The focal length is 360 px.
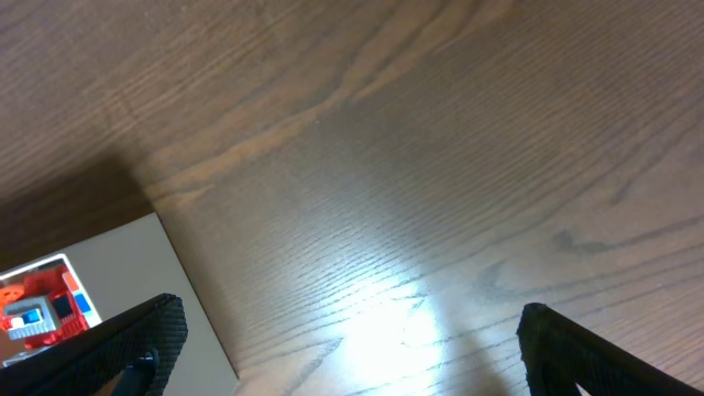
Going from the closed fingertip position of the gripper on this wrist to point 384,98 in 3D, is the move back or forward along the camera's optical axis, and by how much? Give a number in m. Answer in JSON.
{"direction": "forward", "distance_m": 0.193}

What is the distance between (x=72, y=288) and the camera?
0.280 m

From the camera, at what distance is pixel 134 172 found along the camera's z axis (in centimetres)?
31.7

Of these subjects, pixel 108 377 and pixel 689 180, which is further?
pixel 689 180

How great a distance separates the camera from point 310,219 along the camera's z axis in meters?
0.314

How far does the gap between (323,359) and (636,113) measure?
1.111ft

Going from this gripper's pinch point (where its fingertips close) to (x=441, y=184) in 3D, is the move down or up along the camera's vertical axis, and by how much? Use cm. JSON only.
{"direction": "up", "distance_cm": 4.5}

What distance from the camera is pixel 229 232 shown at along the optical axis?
322 mm

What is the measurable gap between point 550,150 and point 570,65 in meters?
0.065

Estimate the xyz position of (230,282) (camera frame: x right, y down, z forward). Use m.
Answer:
(-0.110, 0.080, 0.332)

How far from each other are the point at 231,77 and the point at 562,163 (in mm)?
279

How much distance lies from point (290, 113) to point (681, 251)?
1.130ft

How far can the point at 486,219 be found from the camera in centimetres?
30.2

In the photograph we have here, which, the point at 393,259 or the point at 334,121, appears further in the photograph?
the point at 393,259

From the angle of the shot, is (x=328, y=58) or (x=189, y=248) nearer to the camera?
(x=328, y=58)

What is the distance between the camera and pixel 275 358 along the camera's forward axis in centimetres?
34.6

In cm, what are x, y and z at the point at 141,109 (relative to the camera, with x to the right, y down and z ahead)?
(-17.8, -7.5, 30.5)

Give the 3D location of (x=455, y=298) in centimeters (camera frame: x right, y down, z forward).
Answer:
(9.6, 9.2, 31.9)

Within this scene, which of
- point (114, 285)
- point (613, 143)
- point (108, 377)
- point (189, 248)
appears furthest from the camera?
point (189, 248)

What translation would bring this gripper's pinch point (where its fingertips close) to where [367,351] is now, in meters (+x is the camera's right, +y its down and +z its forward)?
(0.018, 0.112, 0.242)

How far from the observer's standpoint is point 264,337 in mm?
342

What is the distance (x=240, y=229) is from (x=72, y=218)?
0.163 meters

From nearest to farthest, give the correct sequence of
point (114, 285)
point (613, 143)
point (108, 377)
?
point (108, 377) → point (114, 285) → point (613, 143)

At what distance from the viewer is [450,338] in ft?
1.075

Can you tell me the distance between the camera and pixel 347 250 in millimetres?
317

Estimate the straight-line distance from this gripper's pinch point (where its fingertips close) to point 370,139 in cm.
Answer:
21.8

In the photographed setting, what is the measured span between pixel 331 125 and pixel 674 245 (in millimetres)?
302
